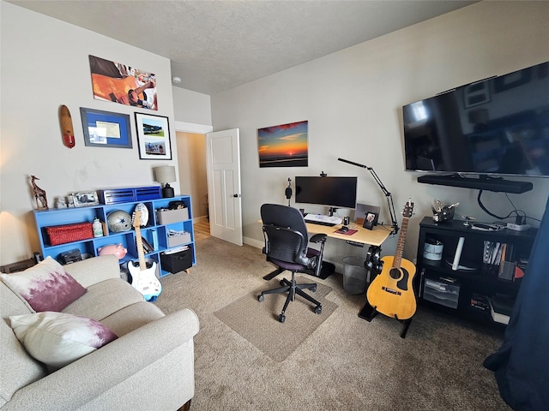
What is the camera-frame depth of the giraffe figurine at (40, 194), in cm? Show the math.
Edges: (35, 176), (41, 209)
Real size parallel to the image plane ≈ 30.4 cm
Size in pixels = √((41 - 35)² + (209 - 176)²) = 34 px
Focal length ≈ 220 px
Distance = focal length × real size / size in pixels = 220 × 30.4 / 34 = 196.7 cm
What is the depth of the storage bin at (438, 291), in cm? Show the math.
Edges: (422, 290), (459, 297)
Real size parallel to the image plane ≈ 32.5 cm
Size in pixels = √((459 - 422)² + (297 - 290)²) = 38 px
Distance = focal length × real size / size in pixels = 220 × 32.5 / 38 = 188.2 cm
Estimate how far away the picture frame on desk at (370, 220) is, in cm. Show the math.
Edges: (372, 212), (368, 229)
Real size parallel to the image plane ≈ 18.1 cm
Size in pixels = √((372 - 368)² + (229 - 212)²) = 17 px
Distance = focal length × real size / size in pixels = 220 × 18.1 / 17 = 234.2 cm
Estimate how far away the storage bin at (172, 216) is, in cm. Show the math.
Edges: (156, 217), (189, 215)
Real size parallel to the image plane ≈ 39.8 cm
Size in pixels = √((189 - 156)² + (217 - 215)²) = 33 px
Distance = focal length × real size / size in pixels = 220 × 39.8 / 33 = 265.3 cm
